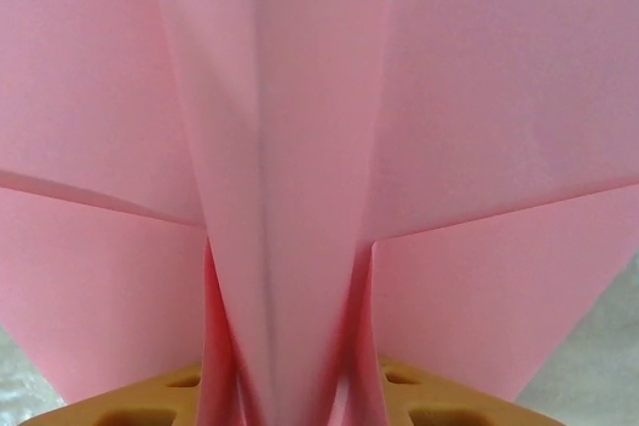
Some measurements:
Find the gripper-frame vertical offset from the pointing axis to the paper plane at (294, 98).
Up: 0.053m.
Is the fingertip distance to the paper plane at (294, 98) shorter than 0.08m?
Yes.
